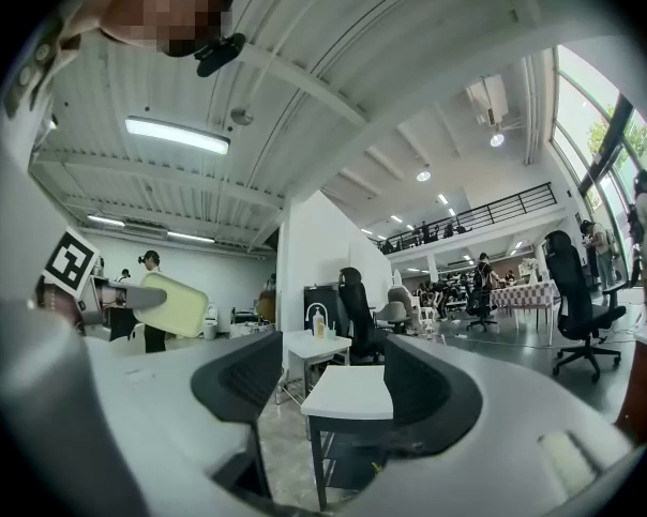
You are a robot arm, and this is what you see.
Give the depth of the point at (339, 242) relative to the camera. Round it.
369 cm
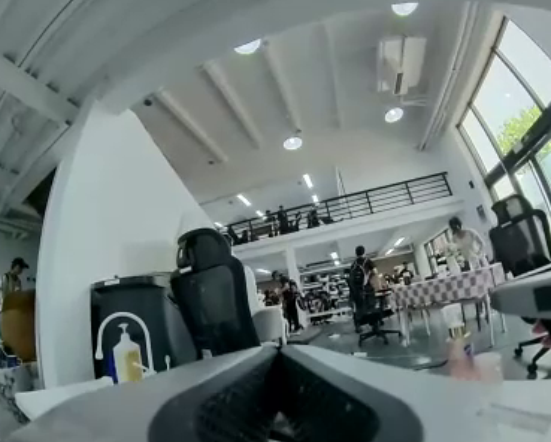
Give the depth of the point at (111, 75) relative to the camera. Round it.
138 cm
